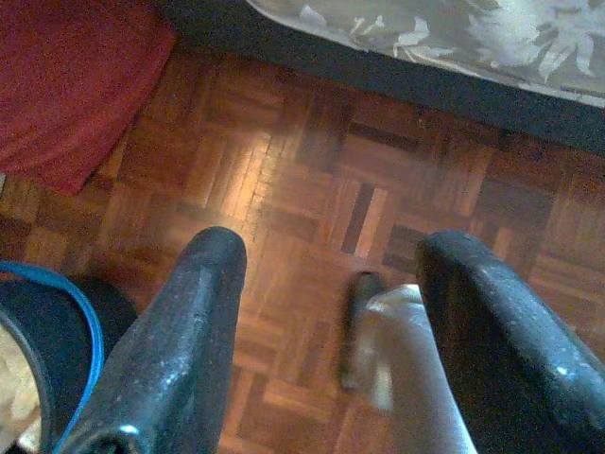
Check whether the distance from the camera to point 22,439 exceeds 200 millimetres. Yes.
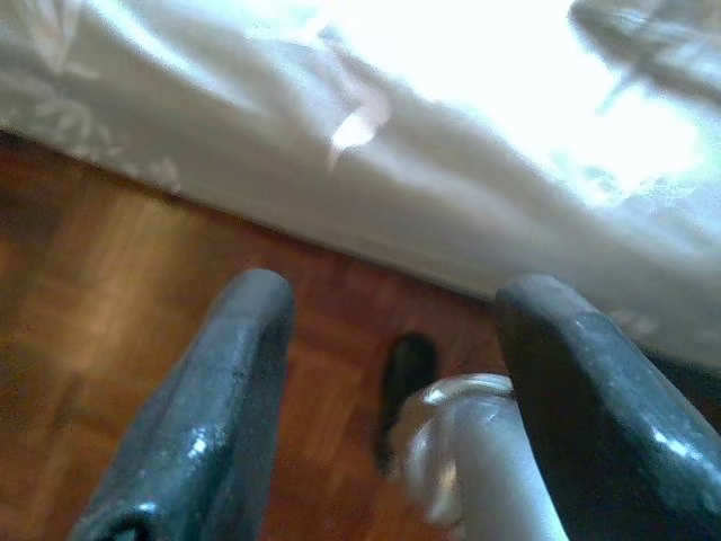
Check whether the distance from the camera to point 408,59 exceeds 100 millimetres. Yes.
